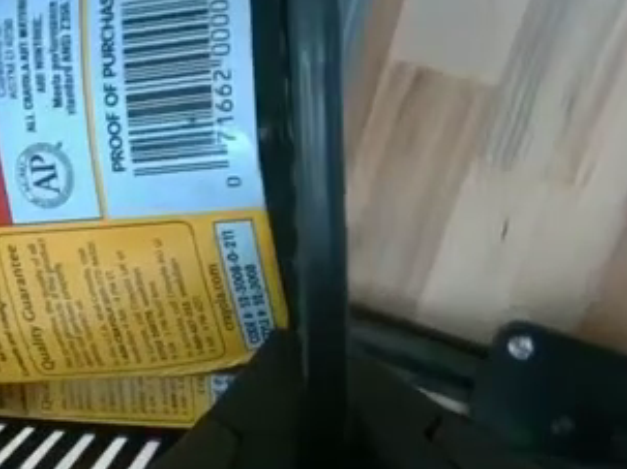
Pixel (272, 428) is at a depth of 7.0 cm.
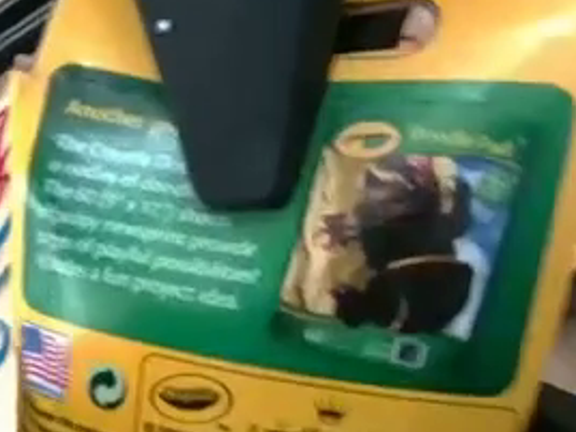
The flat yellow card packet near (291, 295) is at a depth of 7.6 cm.
